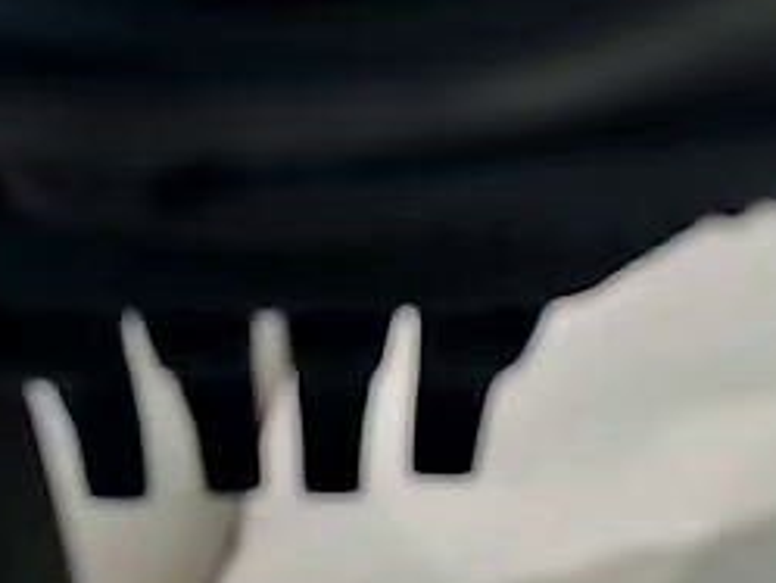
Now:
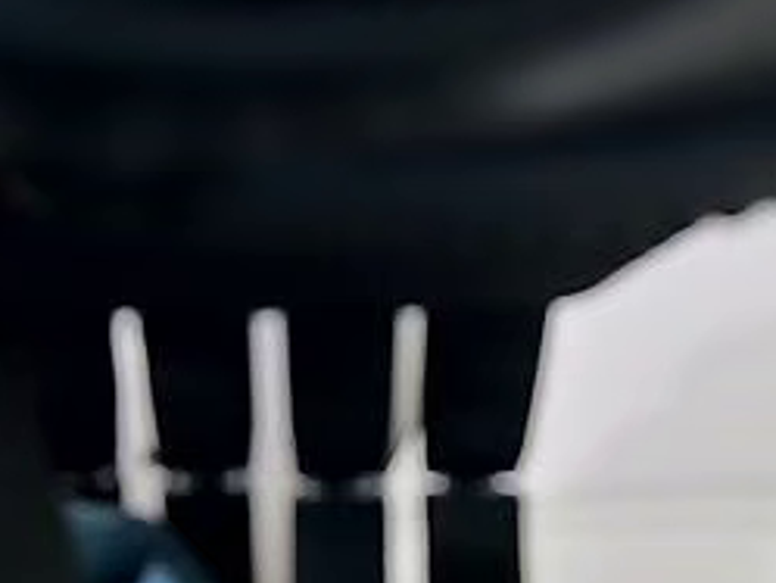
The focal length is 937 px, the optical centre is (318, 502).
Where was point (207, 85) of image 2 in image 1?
on the gripper
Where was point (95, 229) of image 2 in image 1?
on the gripper
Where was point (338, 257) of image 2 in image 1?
on the gripper
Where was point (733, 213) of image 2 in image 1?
on the gripper
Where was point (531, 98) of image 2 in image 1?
on the gripper
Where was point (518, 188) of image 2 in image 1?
on the gripper
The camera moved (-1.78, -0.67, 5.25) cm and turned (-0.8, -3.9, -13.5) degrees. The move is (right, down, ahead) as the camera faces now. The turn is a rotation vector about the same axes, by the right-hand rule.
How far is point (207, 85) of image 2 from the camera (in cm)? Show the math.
Same point in image 1: it moves with the camera, so can't triangulate
Estimated depth ≈ 5.2 cm
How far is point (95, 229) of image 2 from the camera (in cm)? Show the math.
Same point in image 1: it moves with the camera, so can't triangulate
Estimated depth ≈ 6.4 cm
